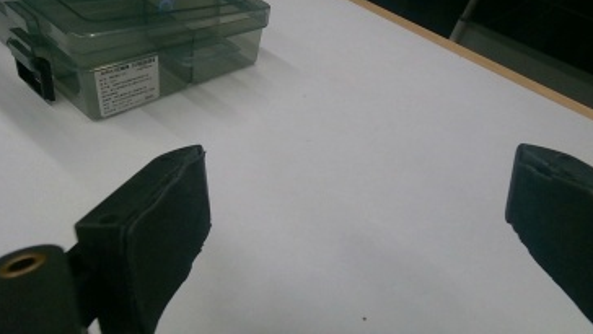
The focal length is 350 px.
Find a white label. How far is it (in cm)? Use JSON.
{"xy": [127, 82], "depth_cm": 18.9}
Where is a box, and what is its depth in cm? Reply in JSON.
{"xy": [121, 23], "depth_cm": 17.5}
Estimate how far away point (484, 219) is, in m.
0.212
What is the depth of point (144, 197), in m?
0.066
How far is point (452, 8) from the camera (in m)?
1.591
